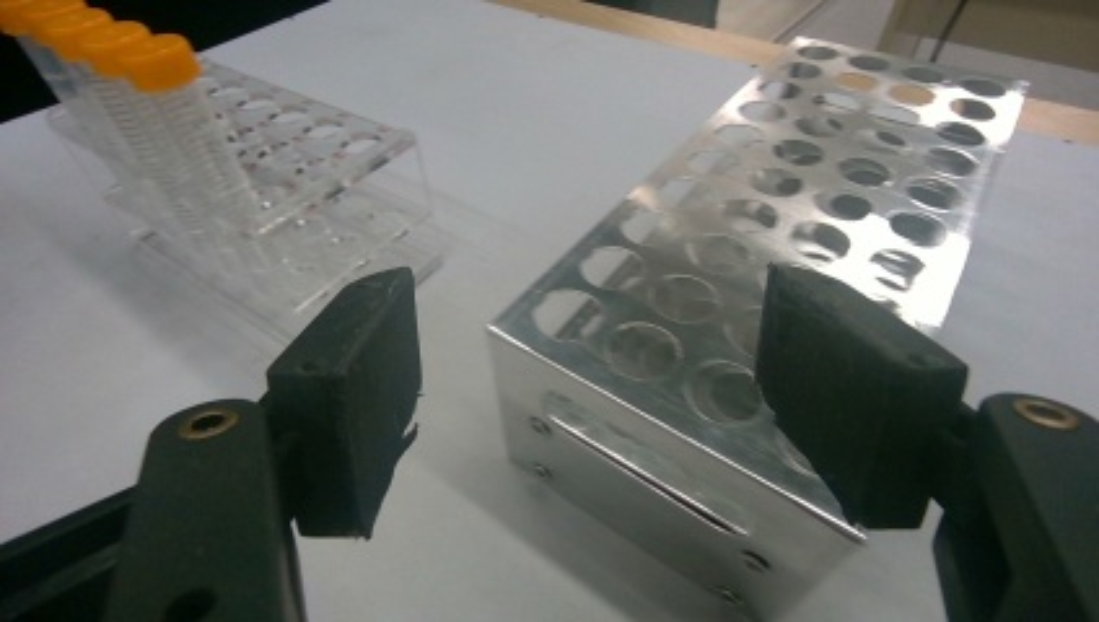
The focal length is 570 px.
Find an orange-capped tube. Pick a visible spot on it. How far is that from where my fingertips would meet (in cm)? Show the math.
Where the fingertips would meet: pixel (593, 343), depth ≈ 11.2 cm
Orange-capped tube: pixel (159, 60), depth ≈ 17.4 cm
Forward = object depth − fingertip depth = 17.4 − 11.2 = 6.2 cm
Right of the fingertips ≈ -13.0 cm
Down from the fingertips ≈ -8.4 cm
Distance = √(forward² + right² + down²) = √(6.2² + (-13.0)² + (-8.4)²) = 16.7 cm
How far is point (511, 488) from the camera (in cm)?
20.2
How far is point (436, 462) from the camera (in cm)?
20.9
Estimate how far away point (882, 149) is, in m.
0.211
